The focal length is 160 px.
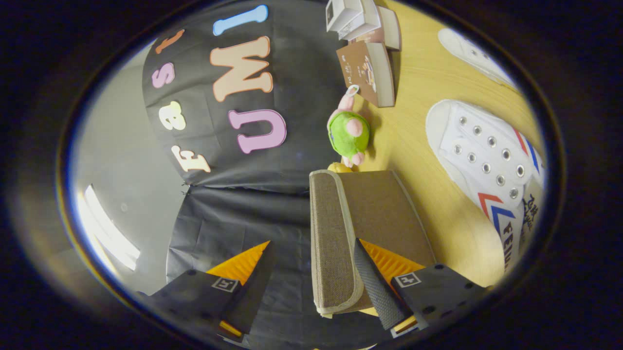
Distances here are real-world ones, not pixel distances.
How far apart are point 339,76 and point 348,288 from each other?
2.670 ft

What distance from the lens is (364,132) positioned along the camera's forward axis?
1.194ft

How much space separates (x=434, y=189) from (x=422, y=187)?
3.2 centimetres

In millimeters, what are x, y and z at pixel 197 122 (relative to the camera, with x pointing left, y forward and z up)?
(717, 717, 411)

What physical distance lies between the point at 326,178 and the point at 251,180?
0.995 meters

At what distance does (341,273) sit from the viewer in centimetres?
14.1

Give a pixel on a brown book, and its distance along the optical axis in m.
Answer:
(368, 70), 0.224 m

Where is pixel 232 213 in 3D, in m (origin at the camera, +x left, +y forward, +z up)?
(0.593, 1.018, -0.263)

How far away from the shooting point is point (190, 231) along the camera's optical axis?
35.27 inches

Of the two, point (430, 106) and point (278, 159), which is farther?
point (278, 159)

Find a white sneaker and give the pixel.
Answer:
(486, 155)

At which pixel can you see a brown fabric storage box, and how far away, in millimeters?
[384,209], 218 millimeters

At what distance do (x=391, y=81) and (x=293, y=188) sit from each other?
102.0 cm

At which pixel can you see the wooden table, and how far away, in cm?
(413, 112), 21.1 cm

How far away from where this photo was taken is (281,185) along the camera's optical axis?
3.758 feet

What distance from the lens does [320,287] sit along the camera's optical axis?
12.9cm

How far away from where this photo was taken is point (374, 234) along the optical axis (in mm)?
186

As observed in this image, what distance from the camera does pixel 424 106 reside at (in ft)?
0.594

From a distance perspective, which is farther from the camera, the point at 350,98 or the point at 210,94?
the point at 210,94

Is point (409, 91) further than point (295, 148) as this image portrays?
No

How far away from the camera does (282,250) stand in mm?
856
